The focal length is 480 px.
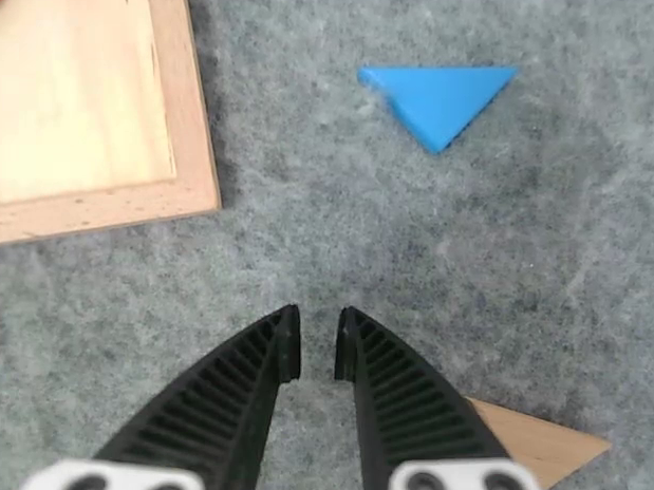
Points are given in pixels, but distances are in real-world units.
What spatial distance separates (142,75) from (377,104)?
0.230 feet

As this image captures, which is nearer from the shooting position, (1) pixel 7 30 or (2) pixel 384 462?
(2) pixel 384 462

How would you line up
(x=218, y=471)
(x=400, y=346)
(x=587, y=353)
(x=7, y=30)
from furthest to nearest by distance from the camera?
1. (x=587, y=353)
2. (x=7, y=30)
3. (x=400, y=346)
4. (x=218, y=471)

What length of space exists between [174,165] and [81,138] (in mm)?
28

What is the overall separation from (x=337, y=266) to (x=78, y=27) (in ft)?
0.333

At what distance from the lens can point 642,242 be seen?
15.8 centimetres

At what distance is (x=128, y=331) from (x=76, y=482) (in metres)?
0.075

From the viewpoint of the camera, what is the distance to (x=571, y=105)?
0.155 meters

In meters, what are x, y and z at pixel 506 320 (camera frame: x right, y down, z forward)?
(0.058, 0.024, 0.153)

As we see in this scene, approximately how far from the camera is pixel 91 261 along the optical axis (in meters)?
0.140

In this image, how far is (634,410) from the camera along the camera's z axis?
15.8 cm

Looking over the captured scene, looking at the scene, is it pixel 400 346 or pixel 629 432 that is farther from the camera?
pixel 629 432

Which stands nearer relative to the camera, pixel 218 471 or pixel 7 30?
pixel 218 471

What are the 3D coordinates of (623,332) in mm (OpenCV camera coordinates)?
(99, 29, 158)

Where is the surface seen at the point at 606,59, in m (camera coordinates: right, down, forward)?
(0.093, -0.062, 0.157)

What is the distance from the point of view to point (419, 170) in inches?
5.91

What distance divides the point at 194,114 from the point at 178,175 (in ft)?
0.059

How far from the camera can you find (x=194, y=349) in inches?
5.61

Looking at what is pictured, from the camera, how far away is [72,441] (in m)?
0.138

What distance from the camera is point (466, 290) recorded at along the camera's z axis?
5.95 inches

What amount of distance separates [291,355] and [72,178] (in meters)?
0.080

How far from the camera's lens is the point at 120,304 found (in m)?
0.140

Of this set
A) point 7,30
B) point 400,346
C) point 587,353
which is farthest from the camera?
point 587,353
